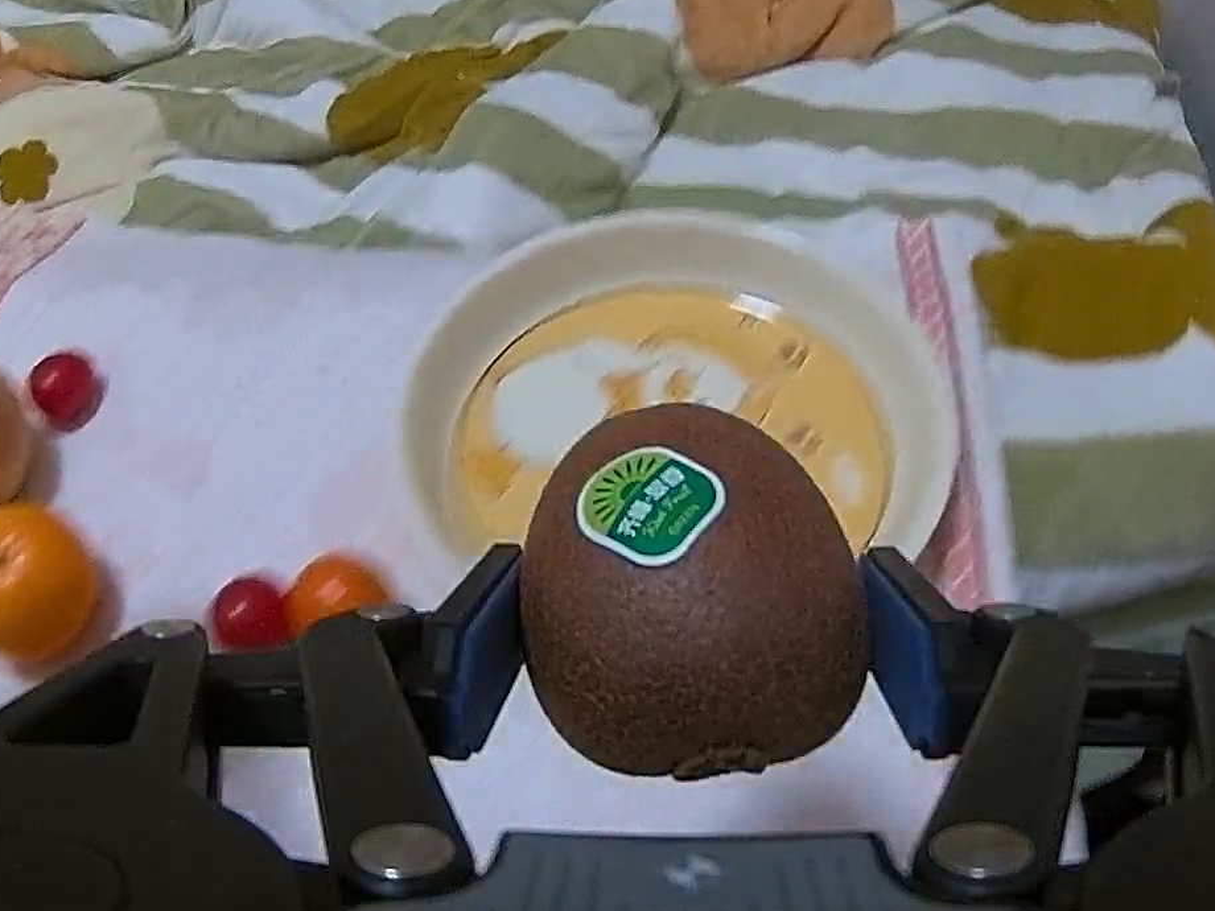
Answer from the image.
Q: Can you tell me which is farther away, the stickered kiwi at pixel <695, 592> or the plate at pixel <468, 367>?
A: The plate.
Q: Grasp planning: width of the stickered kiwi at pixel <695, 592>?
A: Approximately 4.5cm.
